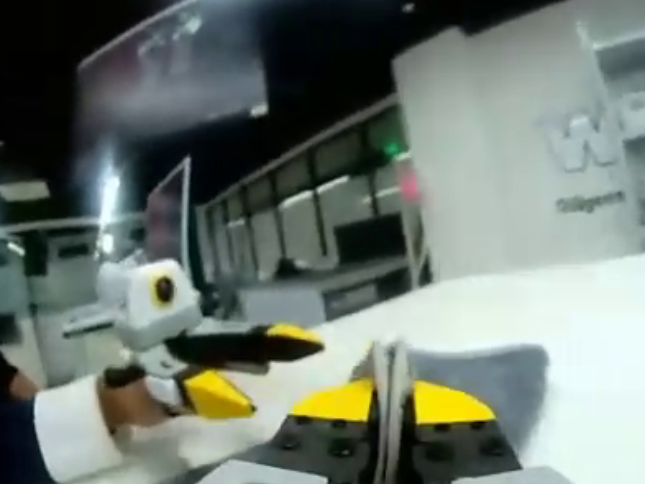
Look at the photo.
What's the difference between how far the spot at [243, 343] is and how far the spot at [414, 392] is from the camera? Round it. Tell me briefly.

That's about 19 cm.

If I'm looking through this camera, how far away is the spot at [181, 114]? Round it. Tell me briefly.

It's roughly 62 cm from the lens.

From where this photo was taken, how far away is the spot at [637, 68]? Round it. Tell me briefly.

Maybe 139 cm.

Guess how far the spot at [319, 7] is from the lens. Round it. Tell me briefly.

228 cm or so.

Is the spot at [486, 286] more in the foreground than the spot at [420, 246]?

yes

